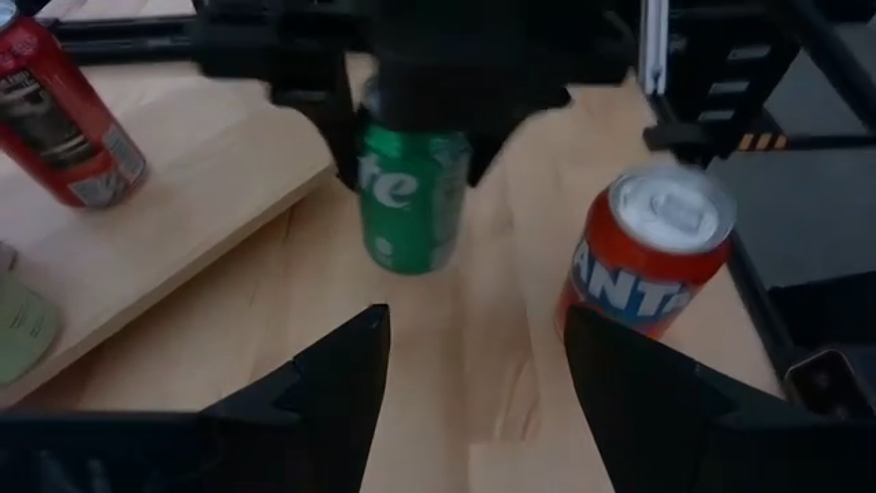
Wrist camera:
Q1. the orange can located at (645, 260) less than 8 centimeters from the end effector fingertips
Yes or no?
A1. No.

